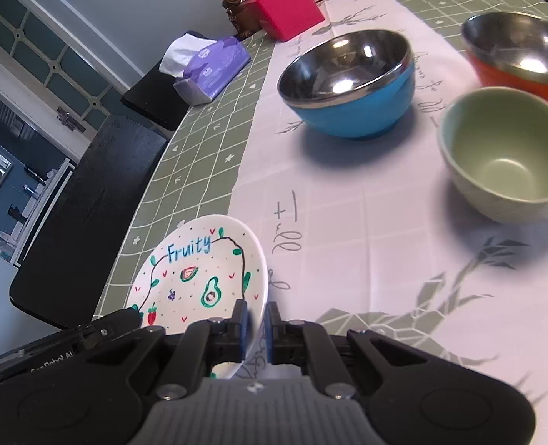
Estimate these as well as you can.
Q: Which object has the greater depth, the spot at (236, 8) or the spot at (337, 363)?
A: spot at (236, 8)
Q: Estimate the distance that separates the spot at (297, 93) and the spot at (189, 15). In metres, please.
A: 0.909
Q: I need to know which is nearer the camera, the spot at (297, 93) or the spot at (69, 223).
A: spot at (297, 93)
